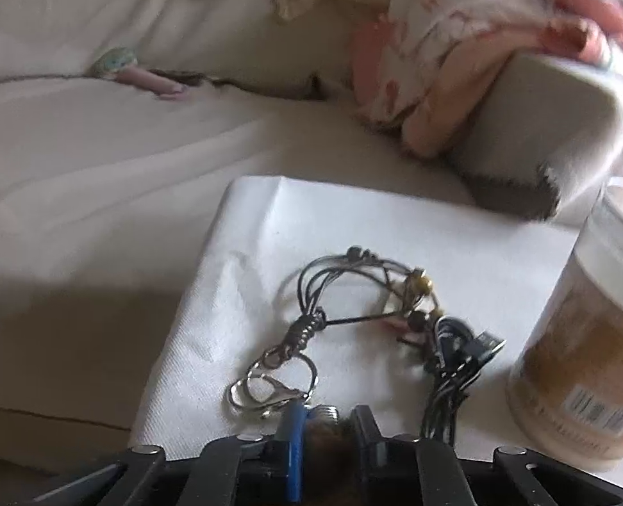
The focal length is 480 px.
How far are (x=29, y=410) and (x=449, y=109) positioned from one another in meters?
0.609

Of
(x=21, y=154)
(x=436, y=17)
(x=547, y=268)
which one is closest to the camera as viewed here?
(x=547, y=268)

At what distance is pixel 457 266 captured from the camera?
0.280 m

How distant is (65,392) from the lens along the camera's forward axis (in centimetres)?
41.5

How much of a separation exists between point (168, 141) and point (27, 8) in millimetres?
587

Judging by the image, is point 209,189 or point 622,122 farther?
point 209,189

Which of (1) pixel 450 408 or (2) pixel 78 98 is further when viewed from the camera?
(2) pixel 78 98

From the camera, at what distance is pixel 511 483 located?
0.255 ft

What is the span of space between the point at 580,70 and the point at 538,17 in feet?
0.540

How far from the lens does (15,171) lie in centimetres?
45.5

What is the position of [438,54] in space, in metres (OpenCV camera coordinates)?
(0.163, -0.264, 0.581)

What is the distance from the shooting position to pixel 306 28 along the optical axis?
800 millimetres

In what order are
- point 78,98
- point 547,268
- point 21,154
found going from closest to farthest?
point 547,268 < point 21,154 < point 78,98

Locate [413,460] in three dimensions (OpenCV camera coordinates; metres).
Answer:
(0.021, 0.043, 0.092)

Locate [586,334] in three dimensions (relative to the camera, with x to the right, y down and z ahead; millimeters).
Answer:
(99, 27, 150)

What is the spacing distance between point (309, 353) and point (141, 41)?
0.813 meters

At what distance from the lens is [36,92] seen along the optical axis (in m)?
0.690

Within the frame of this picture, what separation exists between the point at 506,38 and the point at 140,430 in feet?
1.875

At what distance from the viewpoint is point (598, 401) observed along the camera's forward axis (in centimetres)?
14.8

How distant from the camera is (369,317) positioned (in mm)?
219

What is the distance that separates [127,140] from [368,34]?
17.53 inches

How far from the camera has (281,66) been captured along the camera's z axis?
832 millimetres

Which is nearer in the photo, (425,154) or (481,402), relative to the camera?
(481,402)
